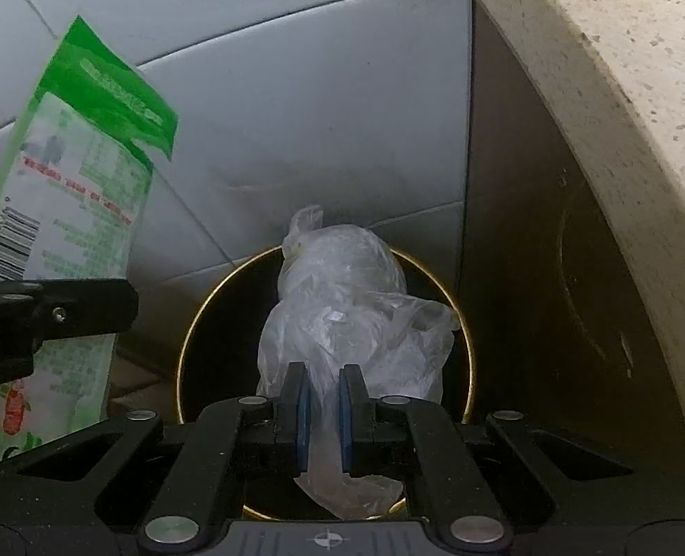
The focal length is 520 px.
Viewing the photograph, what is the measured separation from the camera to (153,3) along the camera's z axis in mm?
218

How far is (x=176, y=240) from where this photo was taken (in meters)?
0.403

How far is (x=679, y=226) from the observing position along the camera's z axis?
0.312 ft

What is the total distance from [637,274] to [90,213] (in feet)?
0.551

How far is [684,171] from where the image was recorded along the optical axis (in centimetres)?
9.4

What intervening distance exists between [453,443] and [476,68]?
0.261 m

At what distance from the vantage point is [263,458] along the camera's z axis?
0.295ft

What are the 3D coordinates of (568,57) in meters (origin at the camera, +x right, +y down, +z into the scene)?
(0.062, -0.060, 0.124)

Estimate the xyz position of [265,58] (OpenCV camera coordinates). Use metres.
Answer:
(-0.042, -0.119, 0.263)

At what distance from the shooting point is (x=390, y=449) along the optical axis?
0.312 ft

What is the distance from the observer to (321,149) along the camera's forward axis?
34.0 centimetres

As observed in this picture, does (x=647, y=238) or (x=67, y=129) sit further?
(x=67, y=129)

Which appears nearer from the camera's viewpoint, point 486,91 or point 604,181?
point 604,181

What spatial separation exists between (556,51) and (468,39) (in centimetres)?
15.8

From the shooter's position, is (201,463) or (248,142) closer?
(201,463)

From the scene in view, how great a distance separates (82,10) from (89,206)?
129mm

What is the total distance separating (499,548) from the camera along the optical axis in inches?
2.08
